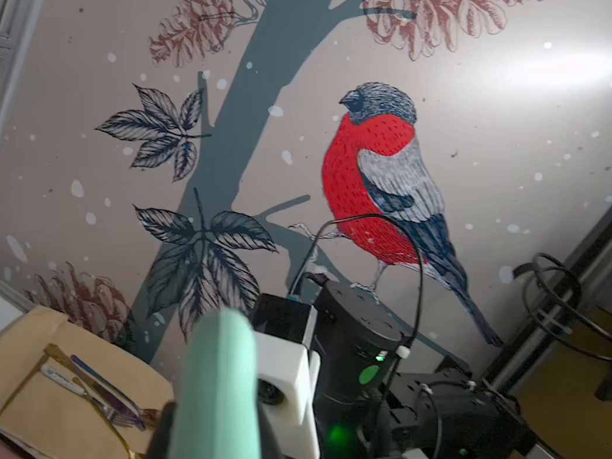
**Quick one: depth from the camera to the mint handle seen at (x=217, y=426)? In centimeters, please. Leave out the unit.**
6.8

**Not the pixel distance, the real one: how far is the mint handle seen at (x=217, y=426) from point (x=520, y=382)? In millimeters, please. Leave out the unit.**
768

